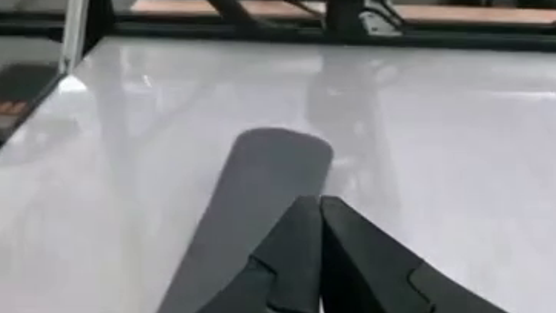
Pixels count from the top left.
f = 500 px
Of the spot at (274, 108) and the spot at (469, 3), the one in front from the camera's view is the spot at (274, 108).
In camera coordinates, the spot at (516, 204) has a depth of 44 cm.
The range from the camera to the spot at (499, 157) is 50 cm.
The distance from the spot at (225, 60) to the spot at (499, 157) is 36 cm.
